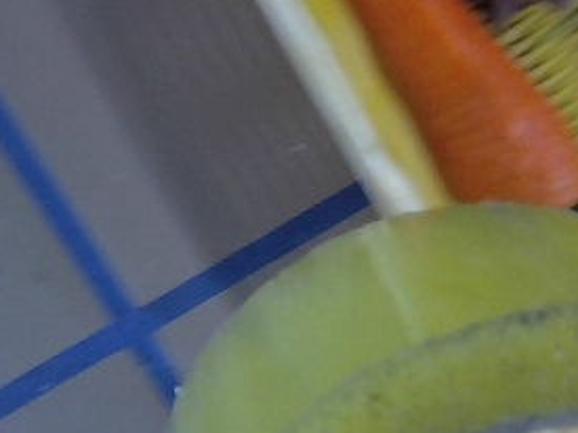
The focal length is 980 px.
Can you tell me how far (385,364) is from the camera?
0.391 ft

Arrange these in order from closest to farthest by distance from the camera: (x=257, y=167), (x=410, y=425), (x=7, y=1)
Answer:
1. (x=410, y=425)
2. (x=7, y=1)
3. (x=257, y=167)

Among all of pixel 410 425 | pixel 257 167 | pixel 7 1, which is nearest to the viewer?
pixel 410 425

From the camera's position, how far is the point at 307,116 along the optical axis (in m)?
0.336

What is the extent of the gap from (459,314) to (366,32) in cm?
20.1

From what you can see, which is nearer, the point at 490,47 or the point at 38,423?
the point at 490,47

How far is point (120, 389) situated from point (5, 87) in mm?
112

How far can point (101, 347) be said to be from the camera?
33.6 centimetres

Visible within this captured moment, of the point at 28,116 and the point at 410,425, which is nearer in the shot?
the point at 410,425

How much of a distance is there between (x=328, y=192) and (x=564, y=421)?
0.728 feet

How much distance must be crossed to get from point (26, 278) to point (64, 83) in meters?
0.068

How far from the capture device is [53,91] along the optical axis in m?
0.317

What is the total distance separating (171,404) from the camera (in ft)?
1.127

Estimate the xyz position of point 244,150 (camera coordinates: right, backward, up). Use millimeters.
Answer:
(-15, -334, 22)

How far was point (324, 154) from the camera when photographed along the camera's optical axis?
339 millimetres

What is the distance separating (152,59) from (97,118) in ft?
0.087

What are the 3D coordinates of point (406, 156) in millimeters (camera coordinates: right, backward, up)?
(34, -293, 17)

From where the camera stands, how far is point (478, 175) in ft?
1.033

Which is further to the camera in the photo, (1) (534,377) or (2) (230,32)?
(2) (230,32)

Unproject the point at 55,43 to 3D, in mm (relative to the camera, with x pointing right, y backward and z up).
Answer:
(-76, -315, 57)

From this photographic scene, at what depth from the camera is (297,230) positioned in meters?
0.342

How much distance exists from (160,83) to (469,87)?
98 millimetres

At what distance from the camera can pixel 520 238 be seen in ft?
0.456
